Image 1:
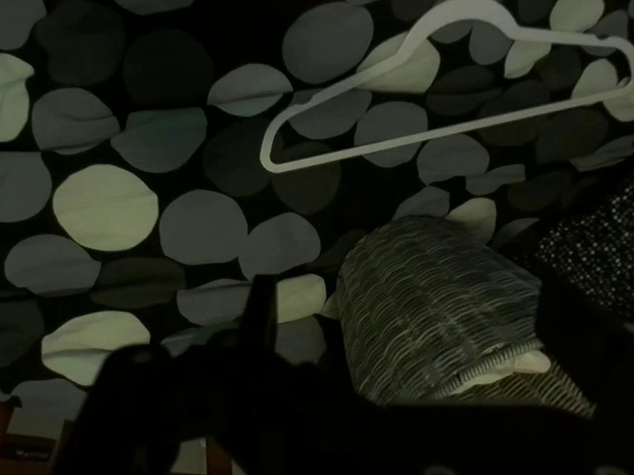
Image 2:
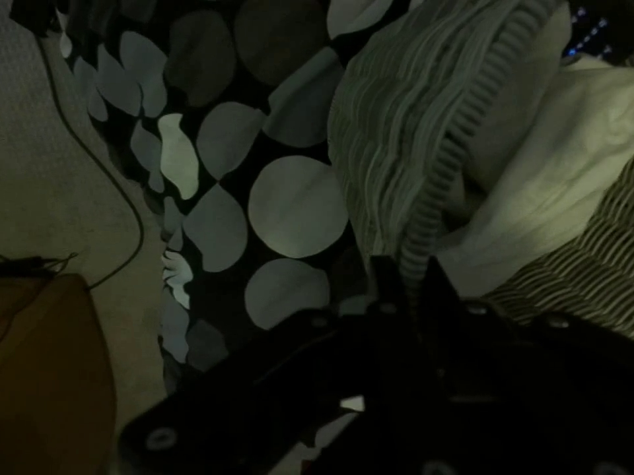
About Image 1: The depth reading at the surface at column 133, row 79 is 17 in.
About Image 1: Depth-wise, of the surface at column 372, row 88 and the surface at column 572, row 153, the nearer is the surface at column 372, row 88.
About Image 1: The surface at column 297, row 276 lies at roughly 24 in from the camera.
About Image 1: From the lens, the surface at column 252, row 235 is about 22 in away.
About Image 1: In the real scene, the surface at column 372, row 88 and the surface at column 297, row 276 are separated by 10 in, point to point.
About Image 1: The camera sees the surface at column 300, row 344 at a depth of 25 in.
